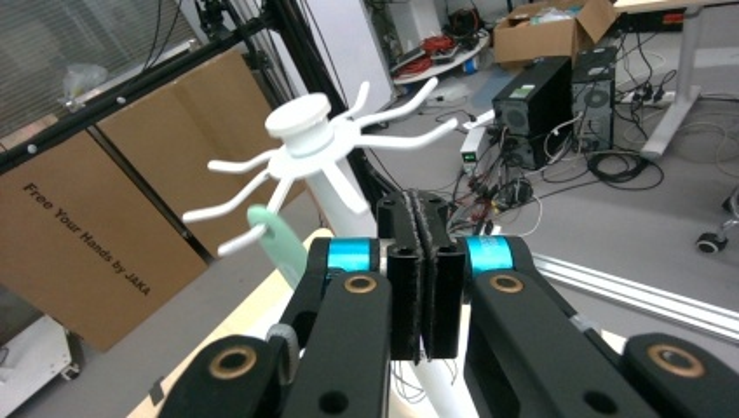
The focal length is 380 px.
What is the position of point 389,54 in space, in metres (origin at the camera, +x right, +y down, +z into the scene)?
(0.165, -1.231, 3.011)

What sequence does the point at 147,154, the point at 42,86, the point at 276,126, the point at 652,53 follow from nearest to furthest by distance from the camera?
1. the point at 276,126
2. the point at 147,154
3. the point at 42,86
4. the point at 652,53

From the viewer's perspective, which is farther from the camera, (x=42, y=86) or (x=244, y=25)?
(x=42, y=86)

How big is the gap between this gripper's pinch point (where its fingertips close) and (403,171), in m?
2.067

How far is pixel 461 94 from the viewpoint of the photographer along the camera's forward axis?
2.625 meters

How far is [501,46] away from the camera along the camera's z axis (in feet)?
8.214

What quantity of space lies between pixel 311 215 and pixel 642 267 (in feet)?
5.203

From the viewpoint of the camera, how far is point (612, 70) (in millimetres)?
1452

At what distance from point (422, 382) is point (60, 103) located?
8.202ft

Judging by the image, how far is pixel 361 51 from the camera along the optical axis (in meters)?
2.512

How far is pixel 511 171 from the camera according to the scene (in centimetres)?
173.3

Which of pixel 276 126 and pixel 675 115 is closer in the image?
pixel 276 126

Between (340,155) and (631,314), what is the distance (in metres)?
1.245

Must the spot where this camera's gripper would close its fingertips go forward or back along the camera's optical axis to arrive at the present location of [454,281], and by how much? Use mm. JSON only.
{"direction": "back", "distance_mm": 32}

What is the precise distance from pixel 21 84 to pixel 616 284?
108.94 inches

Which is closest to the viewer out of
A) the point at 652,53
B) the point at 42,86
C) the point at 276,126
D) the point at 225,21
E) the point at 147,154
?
the point at 276,126

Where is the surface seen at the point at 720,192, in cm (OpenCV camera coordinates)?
(119.1, -5.6, 127.1)

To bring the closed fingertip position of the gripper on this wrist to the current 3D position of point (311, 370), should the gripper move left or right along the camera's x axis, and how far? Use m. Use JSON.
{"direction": "left", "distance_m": 0.017}

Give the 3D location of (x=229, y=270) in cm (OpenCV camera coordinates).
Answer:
(-76.4, 33.9, 206.4)

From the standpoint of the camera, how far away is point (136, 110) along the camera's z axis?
5.713 ft

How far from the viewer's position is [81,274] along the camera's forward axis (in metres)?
1.752

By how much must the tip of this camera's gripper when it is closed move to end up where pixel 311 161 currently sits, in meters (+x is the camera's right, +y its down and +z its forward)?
(-0.030, -0.025, 0.023)

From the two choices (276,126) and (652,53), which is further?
(652,53)

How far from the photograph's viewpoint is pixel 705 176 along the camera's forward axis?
134.0 cm

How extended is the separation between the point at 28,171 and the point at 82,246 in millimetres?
383

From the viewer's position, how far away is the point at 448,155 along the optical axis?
2.090 meters

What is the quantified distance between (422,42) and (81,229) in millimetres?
2593
